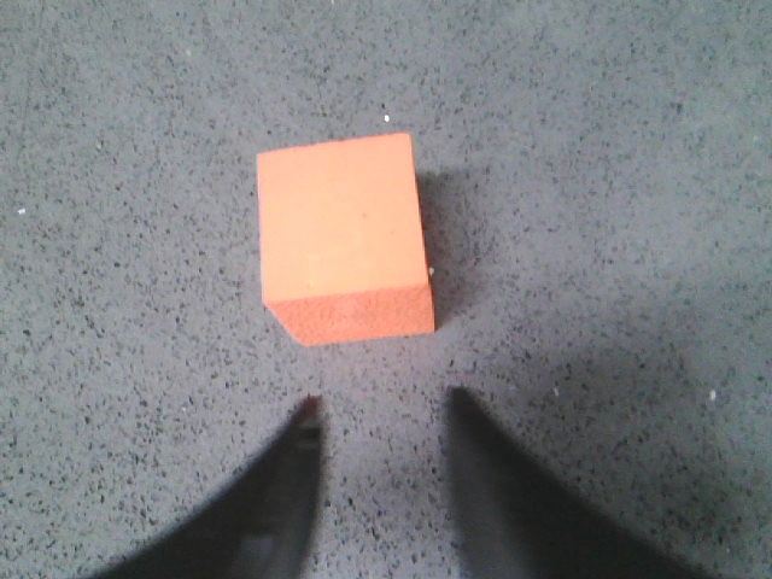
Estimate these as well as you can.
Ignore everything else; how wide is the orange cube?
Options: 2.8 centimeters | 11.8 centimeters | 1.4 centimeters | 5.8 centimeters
5.8 centimeters
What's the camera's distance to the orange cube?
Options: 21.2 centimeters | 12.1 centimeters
21.2 centimeters
